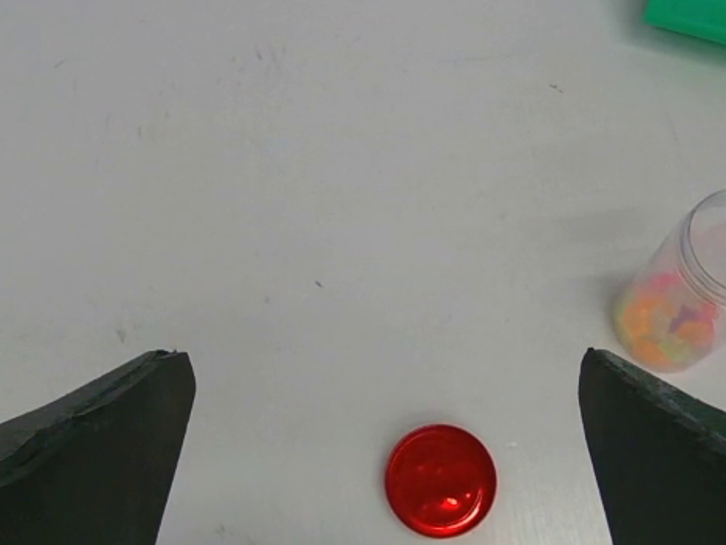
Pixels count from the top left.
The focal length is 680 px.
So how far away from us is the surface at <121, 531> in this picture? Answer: approx. 0.113 m
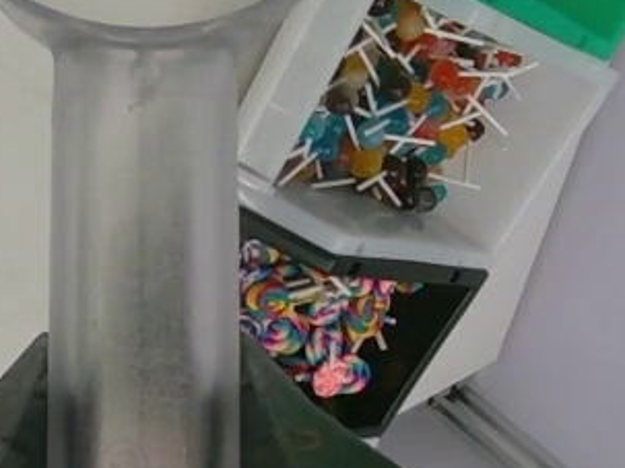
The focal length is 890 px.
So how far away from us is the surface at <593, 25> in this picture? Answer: approx. 0.474 m
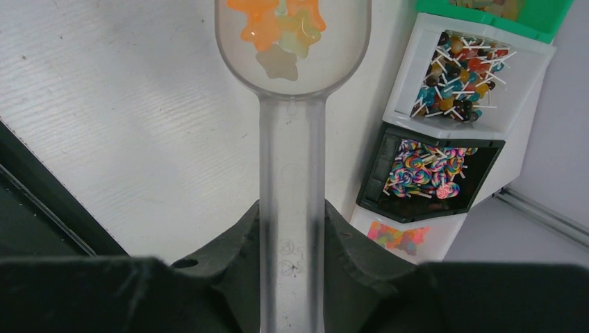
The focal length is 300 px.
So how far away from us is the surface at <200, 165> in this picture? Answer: approx. 0.315 m
